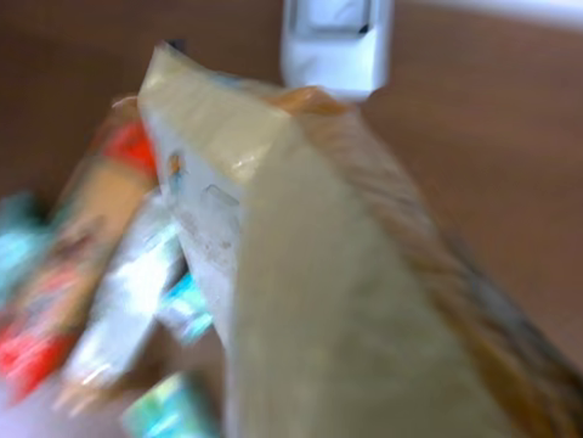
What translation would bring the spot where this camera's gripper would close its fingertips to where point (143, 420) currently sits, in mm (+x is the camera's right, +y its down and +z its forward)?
(-136, 145, 262)

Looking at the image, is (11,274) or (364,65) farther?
(11,274)

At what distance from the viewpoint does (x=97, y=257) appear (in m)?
0.403

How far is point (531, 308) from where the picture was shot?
337 millimetres

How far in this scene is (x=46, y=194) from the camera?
0.465 meters

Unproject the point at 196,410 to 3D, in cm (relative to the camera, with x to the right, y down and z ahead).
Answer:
(-8.5, 17.2, 35.9)

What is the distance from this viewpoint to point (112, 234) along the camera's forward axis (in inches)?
16.00

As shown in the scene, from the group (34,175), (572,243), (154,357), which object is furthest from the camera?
(34,175)

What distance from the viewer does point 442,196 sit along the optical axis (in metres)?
0.373

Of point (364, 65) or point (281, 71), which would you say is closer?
point (364, 65)

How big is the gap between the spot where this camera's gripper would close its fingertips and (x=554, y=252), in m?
0.340

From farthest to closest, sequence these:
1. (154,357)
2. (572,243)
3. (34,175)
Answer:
(34,175) > (154,357) > (572,243)

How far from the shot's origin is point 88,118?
477 mm

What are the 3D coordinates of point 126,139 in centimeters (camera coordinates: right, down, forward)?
(-17.0, -8.2, 41.6)

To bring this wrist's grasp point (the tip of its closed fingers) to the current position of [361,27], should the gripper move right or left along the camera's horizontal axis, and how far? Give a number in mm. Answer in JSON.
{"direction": "right", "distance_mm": 58}

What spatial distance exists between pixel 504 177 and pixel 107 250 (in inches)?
15.63

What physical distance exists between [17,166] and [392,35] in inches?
18.08

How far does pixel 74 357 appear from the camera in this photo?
36.9 cm

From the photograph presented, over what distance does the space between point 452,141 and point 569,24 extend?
17.1cm

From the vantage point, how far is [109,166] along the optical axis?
0.412 meters

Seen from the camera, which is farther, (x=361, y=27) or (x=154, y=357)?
(x=154, y=357)

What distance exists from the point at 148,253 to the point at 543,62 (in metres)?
0.438

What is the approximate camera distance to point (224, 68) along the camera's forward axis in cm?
45.3

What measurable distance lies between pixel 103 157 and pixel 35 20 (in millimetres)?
265

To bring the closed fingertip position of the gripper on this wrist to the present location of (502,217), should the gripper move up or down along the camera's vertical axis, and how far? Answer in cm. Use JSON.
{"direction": "up", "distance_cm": 3.6}

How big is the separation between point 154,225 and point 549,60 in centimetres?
42.9

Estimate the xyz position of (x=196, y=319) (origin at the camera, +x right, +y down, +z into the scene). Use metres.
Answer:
(-0.091, 0.096, 0.384)
